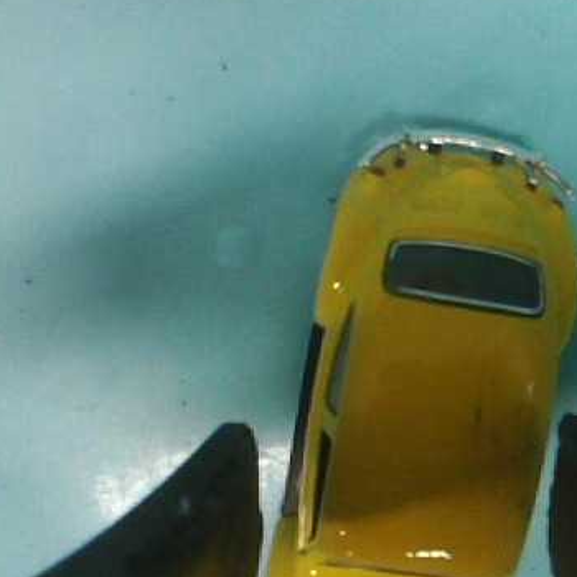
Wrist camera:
In the end effector frame, the vertical misalignment between the approach axis and the yellow beetle is 27mm up.
The yellow beetle is at a depth of 129mm.
I need to move sideways to line up with the yellow beetle, and the move is 9mm to the right.
